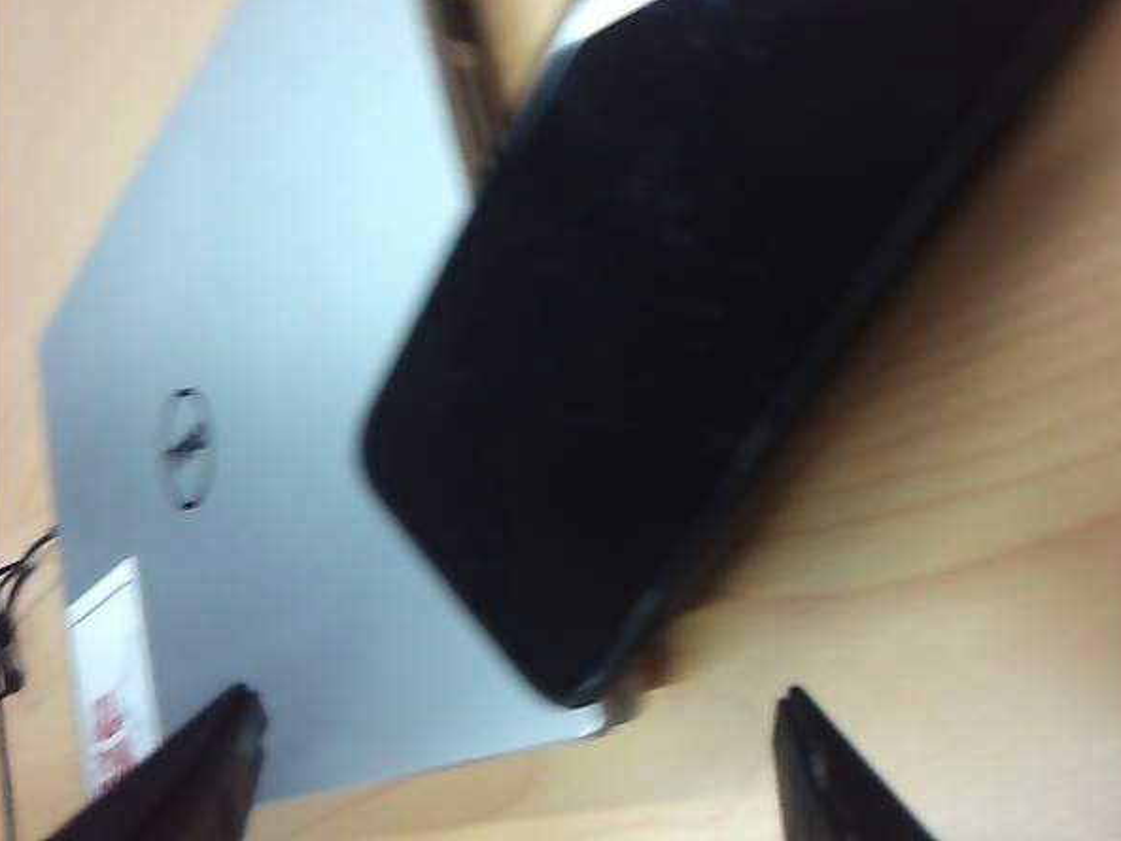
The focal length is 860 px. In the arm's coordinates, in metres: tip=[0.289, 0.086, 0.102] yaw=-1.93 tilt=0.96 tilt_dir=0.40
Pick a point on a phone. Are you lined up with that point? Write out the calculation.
Phone: pixel (707, 256)
Where the gripper would land, going straight down: (838, 639)
Gap right in the image ≈ -0.012 m
Gap up in the image ≈ 0.063 m
Image right, in the arm's axes = (cos(yaw), sin(yaw)) = (cos(-1.93), sin(-1.93)) = (-0.352, -0.936)
Image up, in the arm's axes = (-sin(yaw), cos(yaw)) = (0.936, -0.352)
Move = gap right × image right + gap up × image up = -0.012 × (-0.352, -0.936) + 0.063 × (0.936, -0.352) = (0.063, -0.011) m
New position = tip + move = (0.289, 0.086) + (0.063, -0.011) = (0.352, 0.075) m
Distance to move = √(0.063² + (-0.011)²) = 0.064 m
Lined up (within 0.02 m)? 0.064 ≥ 0.02, so no
